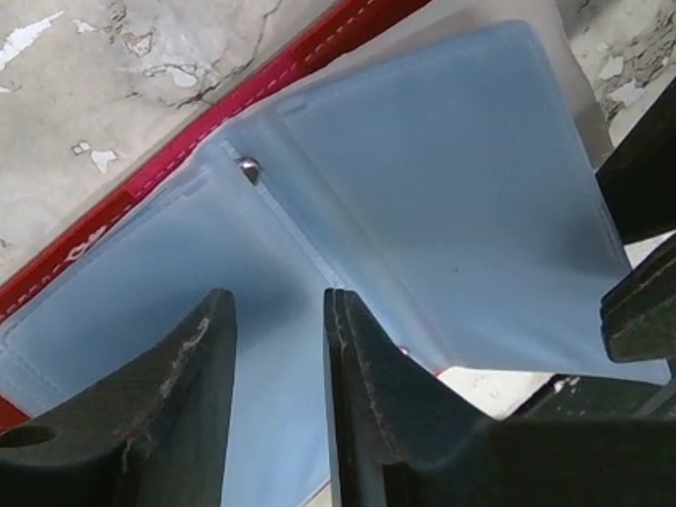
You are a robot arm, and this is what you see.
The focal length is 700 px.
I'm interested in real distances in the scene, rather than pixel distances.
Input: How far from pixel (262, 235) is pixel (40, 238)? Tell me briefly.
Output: Best guess: 46 mm.
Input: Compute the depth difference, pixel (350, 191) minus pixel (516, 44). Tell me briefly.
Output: 35 mm behind.
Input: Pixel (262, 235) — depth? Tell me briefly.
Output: Looks like 152 mm.
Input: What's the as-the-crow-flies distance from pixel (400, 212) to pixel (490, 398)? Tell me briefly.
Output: Straight line: 100 mm.
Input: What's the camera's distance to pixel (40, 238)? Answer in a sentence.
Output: The camera is 139 mm from pixel (40, 238).
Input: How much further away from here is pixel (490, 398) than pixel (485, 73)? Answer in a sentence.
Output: The gap is 106 mm.
